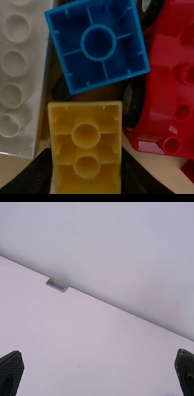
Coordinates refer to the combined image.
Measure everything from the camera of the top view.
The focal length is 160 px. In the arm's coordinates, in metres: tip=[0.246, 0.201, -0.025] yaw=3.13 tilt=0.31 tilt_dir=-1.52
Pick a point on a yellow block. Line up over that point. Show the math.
Yellow block: at (86, 143)
Spot straight below the gripper: (83, 155)
Error right in the picture ≈ 0.002 m
Error up in the picture ≈ 0.018 m
Picture right, in the arm's axes = (cos(yaw), sin(yaw)) = (cos(3.13), sin(3.13)) = (-1.000, 0.012)
Picture up, in the arm's axes = (-sin(yaw), cos(yaw)) = (-0.012, -1.000)
Move = error right × picture right + error up × picture up = 0.002 × (-1.000, 0.012) + 0.018 × (-0.012, -1.000) = (-0.002, -0.018) m
Goal = tip + move = (0.246, 0.201) + (-0.002, -0.018) = (0.244, 0.183) m
Distance to move = √((-0.002)² + (-0.018)²) = 0.018 m
Lined up already (within 0.02 m)? 0.018 < 0.02, so yes
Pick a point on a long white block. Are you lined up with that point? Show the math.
Long white block: at (13, 85)
Spot straight below the gripper: (83, 155)
Error right in the picture ≈ -0.036 m
Error up in the picture ≈ 0.044 m
Picture right, in the arm's axes = (cos(yaw), sin(yaw)) = (cos(3.13), sin(3.13)) = (-1.000, 0.012)
Picture up, in the arm's axes = (-sin(yaw), cos(yaw)) = (-0.012, -1.000)
Move = error right × picture right + error up × picture up = -0.036 × (-1.000, 0.012) + 0.044 × (-0.012, -1.000) = (0.035, -0.044) m
Goal = tip + move = (0.246, 0.201) + (0.035, -0.044) = (0.281, 0.157) m
Distance to move = √(0.035² + (-0.044)²) = 0.056 m
Lined up (within 0.02 m)? 0.056 ≥ 0.02, so no
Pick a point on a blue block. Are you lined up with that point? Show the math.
Blue block: at (97, 42)
Spot straight below the gripper: (83, 155)
Error right in the picture ≈ 0.006 m
Error up in the picture ≈ 0.061 m
Picture right, in the arm's axes = (cos(yaw), sin(yaw)) = (cos(3.13), sin(3.13)) = (-1.000, 0.012)
Picture up, in the arm's axes = (-sin(yaw), cos(yaw)) = (-0.012, -1.000)
Move = error right × picture right + error up × picture up = 0.006 × (-1.000, 0.012) + 0.061 × (-0.012, -1.000) = (-0.007, -0.061) m
Goal = tip + move = (0.246, 0.201) + (-0.007, -0.061) = (0.239, 0.140) m
Distance to move = √((-0.007)² + (-0.061)²) = 0.061 m
Lined up (within 0.02 m)? 0.061 ≥ 0.02, so no
